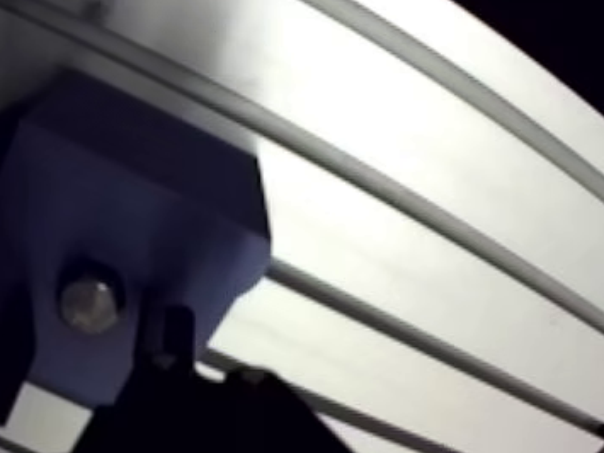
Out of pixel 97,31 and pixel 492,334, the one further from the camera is pixel 492,334.
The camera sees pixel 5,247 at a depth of 167 millimeters.
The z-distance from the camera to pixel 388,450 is 308 millimeters.
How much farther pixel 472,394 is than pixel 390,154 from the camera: 54 millimeters.
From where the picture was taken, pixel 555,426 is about 315 millimeters away.
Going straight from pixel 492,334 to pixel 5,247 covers 209 millimeters.
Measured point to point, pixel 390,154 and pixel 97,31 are 116 millimeters apart.
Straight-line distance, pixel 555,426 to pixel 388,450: 92 millimeters.
